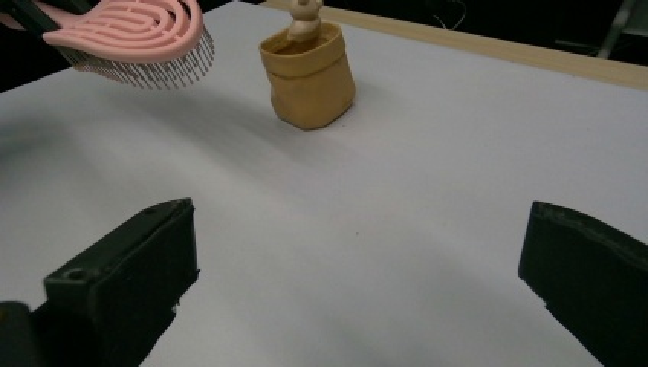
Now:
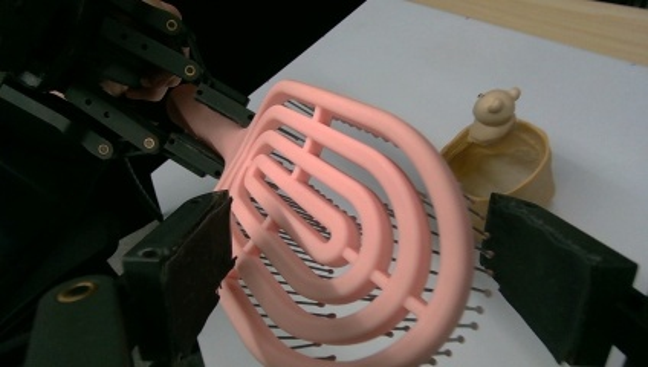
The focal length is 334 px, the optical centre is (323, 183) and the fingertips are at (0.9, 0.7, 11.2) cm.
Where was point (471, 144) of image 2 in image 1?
[291, 43]
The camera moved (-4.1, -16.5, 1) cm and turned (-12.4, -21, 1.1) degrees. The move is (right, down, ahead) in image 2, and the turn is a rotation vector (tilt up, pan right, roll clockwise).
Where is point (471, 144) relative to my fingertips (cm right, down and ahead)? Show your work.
In image 1: (291, 43)
Lens distortion: small
With the camera's turn undone = (291, 43) rotated by (12.4, 21, -1.1) degrees = (416, -60)
Disparity in y = -60 - 144 = -204 px
Pixels from centre = -60 - 183 = -243 px
Depth = (focal length * move down - pixels from centre * move ahead) / disparity = (334 * (-16.5) - (-243) * 1) / (-204) = (-5511 - (-243)) / (-204) = -5268 / (-204) = 25.8 cm
Right of the camera = (x - centre x) * depth / focal length = (471 - 323) * 25.8 / 334 = 11.4 cm
Down from the camera = (y - centre y) * depth / focal length = (144 - 183) * 25.8 / 334 = -3.0 cm
Offset = (right, down, depth) - fingertips = (11.4, -3.0, 25.8) - (0.9, 0.7, 11.2) = (10.5, -3.7, 14.6) cm
Between the fingers? no
